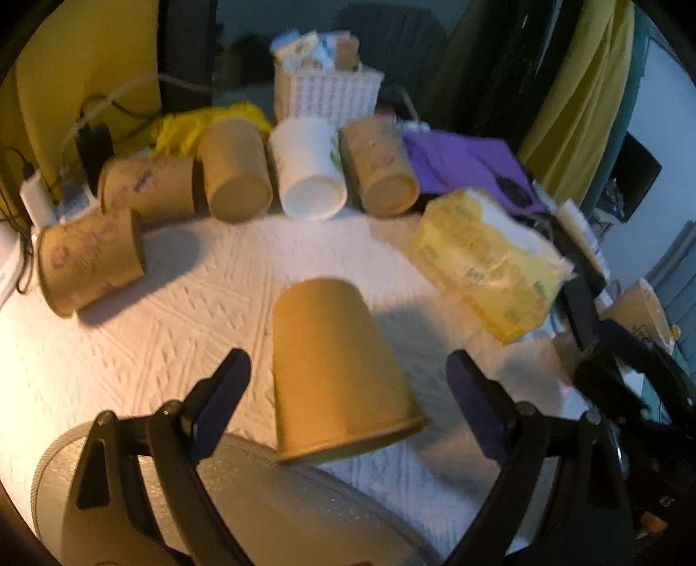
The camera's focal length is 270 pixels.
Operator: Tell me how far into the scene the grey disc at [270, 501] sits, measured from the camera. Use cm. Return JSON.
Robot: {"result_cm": 9.7}
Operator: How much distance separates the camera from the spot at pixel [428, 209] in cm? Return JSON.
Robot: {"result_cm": 18.5}
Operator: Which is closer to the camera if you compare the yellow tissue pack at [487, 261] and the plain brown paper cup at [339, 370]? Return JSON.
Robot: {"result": "plain brown paper cup"}
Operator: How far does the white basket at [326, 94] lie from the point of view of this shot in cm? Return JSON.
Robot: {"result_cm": 20.8}
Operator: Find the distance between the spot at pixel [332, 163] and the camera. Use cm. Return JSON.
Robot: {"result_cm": 19.8}
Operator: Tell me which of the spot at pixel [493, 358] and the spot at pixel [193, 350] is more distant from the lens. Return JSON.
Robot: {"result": "spot at pixel [493, 358]"}
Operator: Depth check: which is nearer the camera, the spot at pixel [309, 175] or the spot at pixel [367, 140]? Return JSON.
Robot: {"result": "spot at pixel [309, 175]"}
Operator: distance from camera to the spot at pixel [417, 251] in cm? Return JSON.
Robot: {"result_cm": 21.3}
